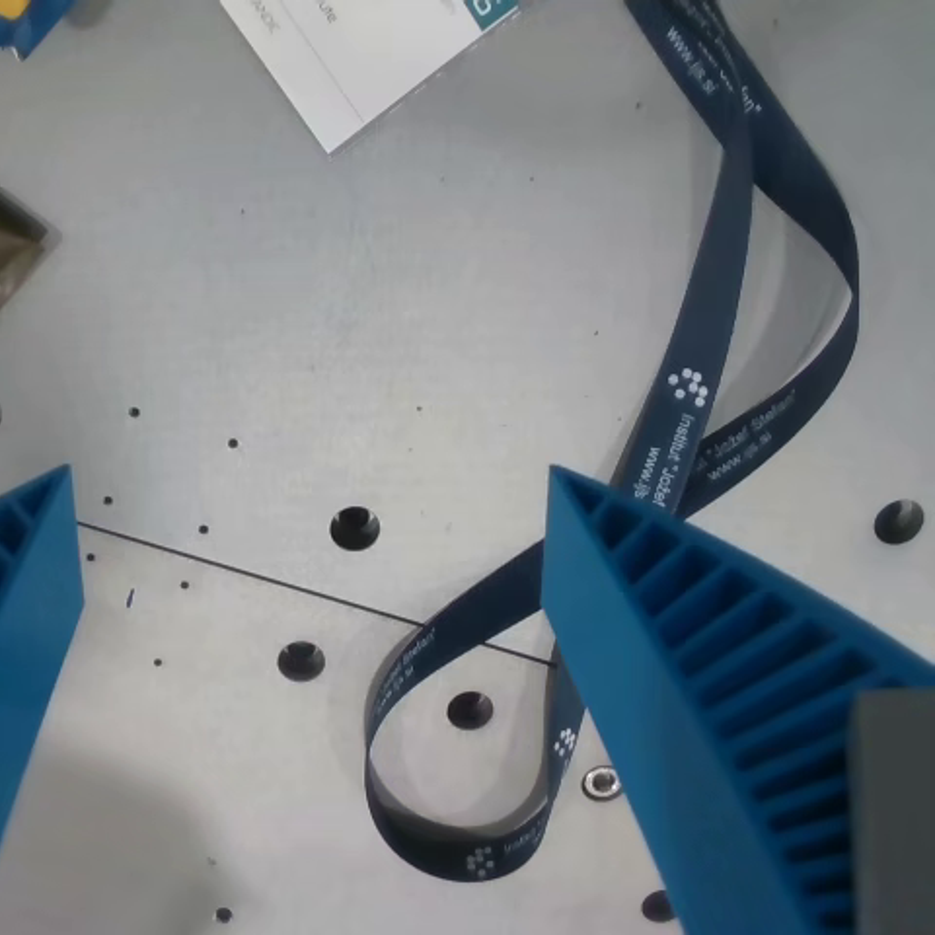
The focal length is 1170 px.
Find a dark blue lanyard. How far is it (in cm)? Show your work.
Position in the image: (676, 466)
Endpoints: (732, 485), (746, 55)
Apparent size = √((746 - 732)² + (485 - 55)²) = 430 px
Real size ≈ 14.0 cm
Distance from the camera = focal length · real size / apparent size = 1170 · 14.0 / 430 = 38.1 cm
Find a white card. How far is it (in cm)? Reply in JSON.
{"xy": [343, 59], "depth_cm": 36.0}
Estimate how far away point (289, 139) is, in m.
0.370
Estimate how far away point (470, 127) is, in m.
0.369
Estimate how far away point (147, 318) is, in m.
0.395
